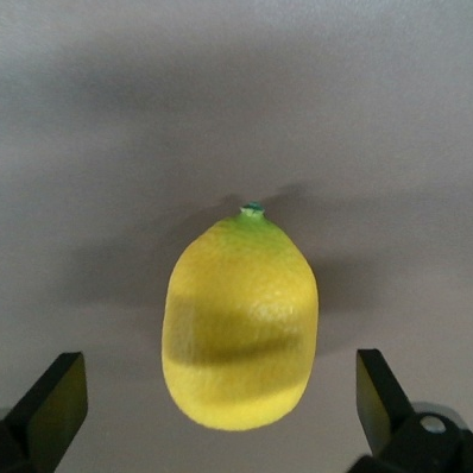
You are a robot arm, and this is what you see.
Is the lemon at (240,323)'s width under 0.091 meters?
Yes
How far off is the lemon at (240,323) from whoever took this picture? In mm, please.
157 millimeters
